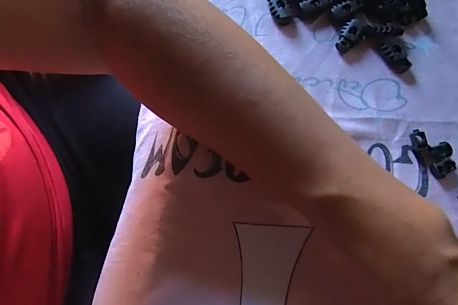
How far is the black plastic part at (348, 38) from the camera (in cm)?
25.6
